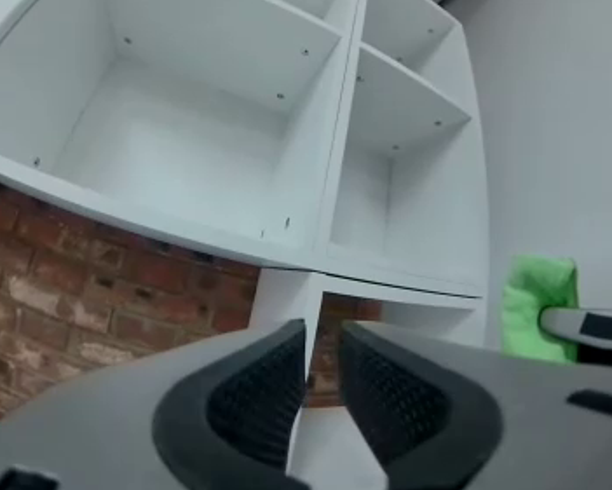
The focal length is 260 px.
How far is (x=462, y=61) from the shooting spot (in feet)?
1.42

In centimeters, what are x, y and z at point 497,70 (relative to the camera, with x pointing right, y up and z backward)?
(70.1, 60.5, -67.4)

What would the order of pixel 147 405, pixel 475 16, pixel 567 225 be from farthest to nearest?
1. pixel 475 16
2. pixel 567 225
3. pixel 147 405

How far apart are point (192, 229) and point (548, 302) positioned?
334 millimetres

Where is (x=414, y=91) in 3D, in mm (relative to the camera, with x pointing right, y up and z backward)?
(185, 257, -375)

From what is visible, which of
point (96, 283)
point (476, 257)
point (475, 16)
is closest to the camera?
point (476, 257)

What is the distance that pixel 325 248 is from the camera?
10.55 inches

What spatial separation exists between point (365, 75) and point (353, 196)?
264 millimetres

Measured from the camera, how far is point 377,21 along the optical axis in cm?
49.4

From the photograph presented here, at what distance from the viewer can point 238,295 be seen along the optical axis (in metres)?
0.53

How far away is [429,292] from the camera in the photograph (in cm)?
32.6

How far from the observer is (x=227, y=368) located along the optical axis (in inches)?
2.97

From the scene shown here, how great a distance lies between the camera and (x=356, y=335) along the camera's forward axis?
10.5 centimetres

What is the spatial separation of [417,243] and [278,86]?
0.41 m

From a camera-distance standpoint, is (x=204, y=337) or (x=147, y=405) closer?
(x=147, y=405)

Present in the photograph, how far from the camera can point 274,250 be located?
0.25m

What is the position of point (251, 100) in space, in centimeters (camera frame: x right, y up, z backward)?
(-11.7, 29.6, -48.6)

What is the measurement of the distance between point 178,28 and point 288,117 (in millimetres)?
265

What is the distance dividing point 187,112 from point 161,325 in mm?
408

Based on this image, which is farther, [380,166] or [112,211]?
[380,166]

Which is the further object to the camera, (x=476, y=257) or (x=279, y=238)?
(x=476, y=257)

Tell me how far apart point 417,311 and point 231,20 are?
58.1 centimetres

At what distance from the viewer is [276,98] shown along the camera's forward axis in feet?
1.53
